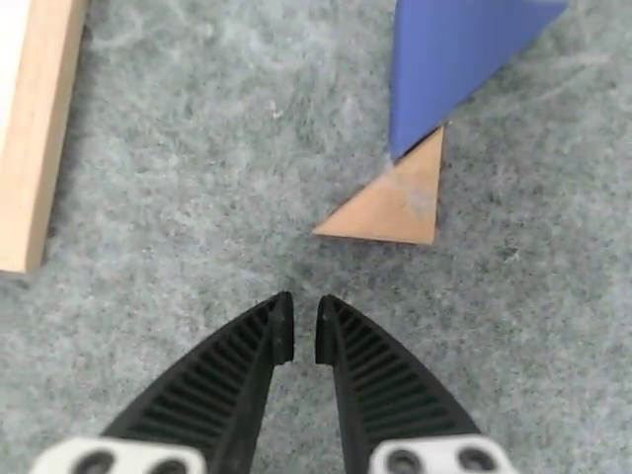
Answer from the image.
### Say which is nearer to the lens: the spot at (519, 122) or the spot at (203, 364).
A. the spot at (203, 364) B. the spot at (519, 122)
A. the spot at (203, 364)

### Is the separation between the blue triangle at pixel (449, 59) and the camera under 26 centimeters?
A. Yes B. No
A. Yes

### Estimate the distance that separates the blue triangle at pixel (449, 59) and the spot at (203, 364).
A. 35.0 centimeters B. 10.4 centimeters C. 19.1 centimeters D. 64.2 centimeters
B. 10.4 centimeters

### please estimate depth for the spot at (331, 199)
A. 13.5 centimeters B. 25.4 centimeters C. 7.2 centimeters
A. 13.5 centimeters

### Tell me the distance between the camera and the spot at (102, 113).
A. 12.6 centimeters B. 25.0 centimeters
A. 12.6 centimeters

